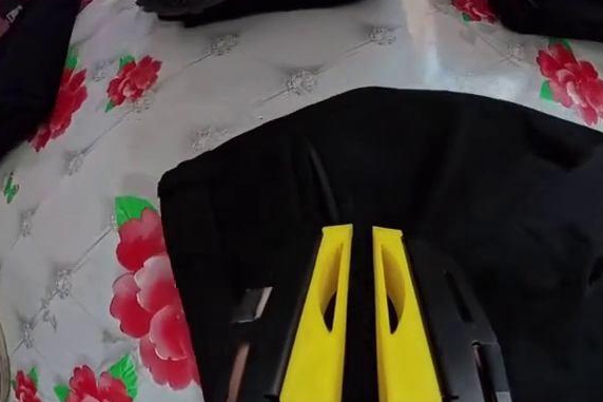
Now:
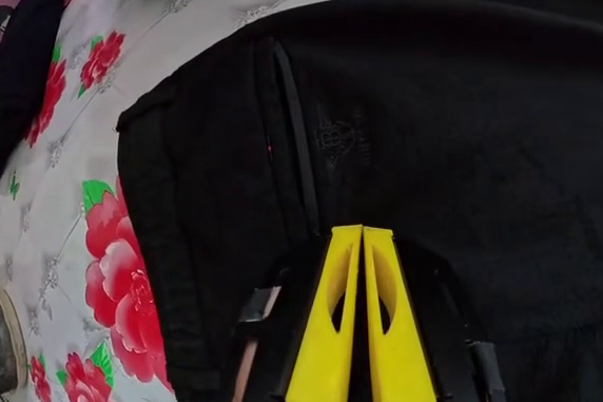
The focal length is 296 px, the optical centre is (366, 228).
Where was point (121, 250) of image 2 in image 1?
[163, 264]
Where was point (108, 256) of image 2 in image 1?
[146, 269]
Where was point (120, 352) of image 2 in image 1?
[151, 362]
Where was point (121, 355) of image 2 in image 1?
[152, 364]
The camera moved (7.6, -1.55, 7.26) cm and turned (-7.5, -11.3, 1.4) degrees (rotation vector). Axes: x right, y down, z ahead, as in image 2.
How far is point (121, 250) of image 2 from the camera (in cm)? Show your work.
Same point in image 1: (163, 264)
Lens distortion: too large to triangulate
Estimated depth ~ 21.2 cm
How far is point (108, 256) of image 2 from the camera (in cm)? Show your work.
Same point in image 1: (146, 269)
Lens distortion: too large to triangulate
Estimated depth ~ 21.4 cm
